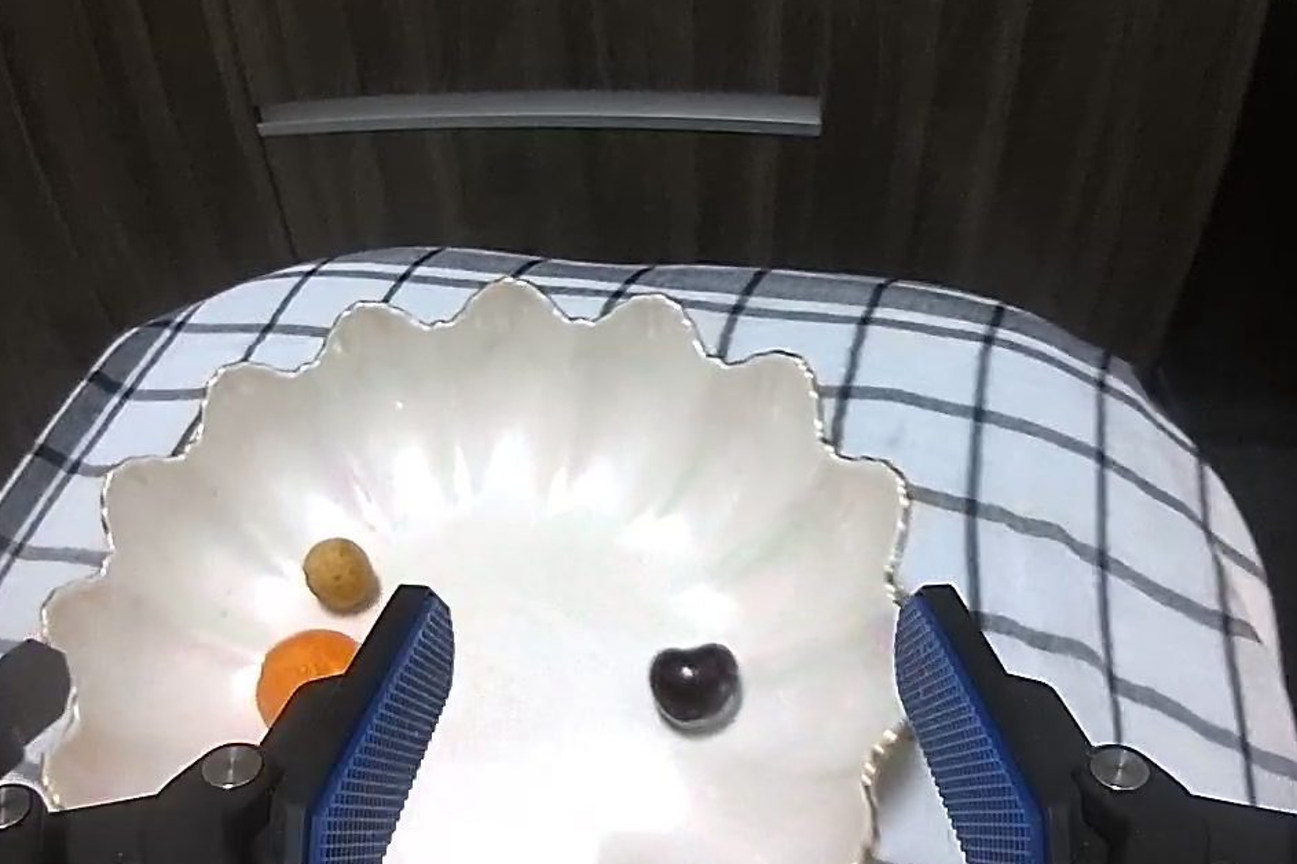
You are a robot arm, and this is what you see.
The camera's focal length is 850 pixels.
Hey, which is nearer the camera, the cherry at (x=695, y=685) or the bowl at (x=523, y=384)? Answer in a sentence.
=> In the comparison between the cherry at (x=695, y=685) and the bowl at (x=523, y=384), the closer to the camera is the cherry.
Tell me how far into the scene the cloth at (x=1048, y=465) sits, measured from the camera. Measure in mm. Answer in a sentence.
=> The cloth at (x=1048, y=465) has a depth from the camera of 339 mm.
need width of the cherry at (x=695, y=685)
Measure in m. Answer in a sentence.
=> The width across the cherry at (x=695, y=685) works out to 0.028 m.
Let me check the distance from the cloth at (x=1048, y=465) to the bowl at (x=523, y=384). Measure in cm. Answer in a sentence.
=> Measured point to point, the cloth at (x=1048, y=465) and the bowl at (x=523, y=384) are 22.5 cm apart.
